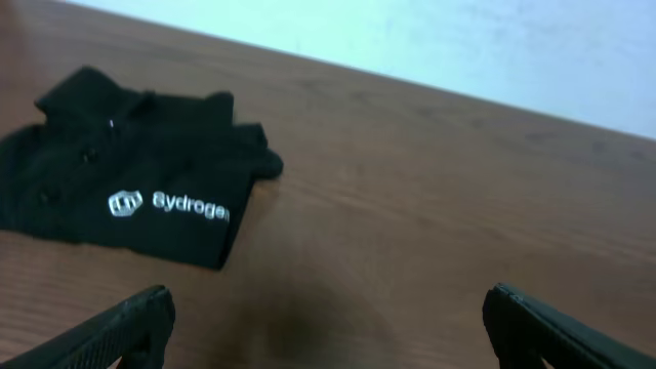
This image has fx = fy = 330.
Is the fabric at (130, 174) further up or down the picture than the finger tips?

up

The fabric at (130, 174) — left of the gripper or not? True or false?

true

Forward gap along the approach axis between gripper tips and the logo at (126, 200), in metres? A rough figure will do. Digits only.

0.15

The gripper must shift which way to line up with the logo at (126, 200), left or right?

left

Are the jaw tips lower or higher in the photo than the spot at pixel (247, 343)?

higher

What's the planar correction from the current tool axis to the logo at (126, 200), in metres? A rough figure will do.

0.16 left, 0.05 down

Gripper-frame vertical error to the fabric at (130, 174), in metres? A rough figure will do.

0.04 down

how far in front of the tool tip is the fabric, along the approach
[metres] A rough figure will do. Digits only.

0.18

